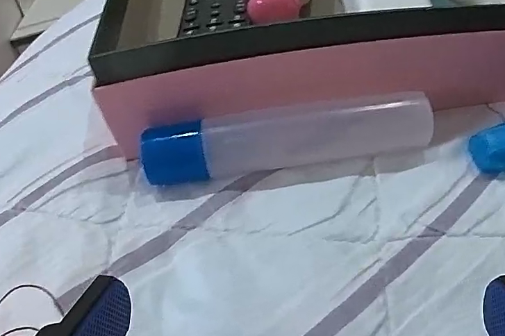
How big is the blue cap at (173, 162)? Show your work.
Real size ≈ 2.4 cm
Edges: (168, 125), (177, 183)
Size in pixels = √((177 − 168)² + (183 − 125)²) = 59 px
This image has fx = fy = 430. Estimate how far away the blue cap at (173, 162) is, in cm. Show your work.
Distance from the camera = focal length × real size / size in pixels = 430 × 2.4 / 59 = 17.5 cm
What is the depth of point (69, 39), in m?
0.256
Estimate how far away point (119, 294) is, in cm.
10.0
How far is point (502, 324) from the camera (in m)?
0.092
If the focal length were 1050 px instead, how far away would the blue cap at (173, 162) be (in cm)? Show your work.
Distance from the camera = focal length × real size / size in pixels = 1050 × 2.4 / 59 = 42.7 cm
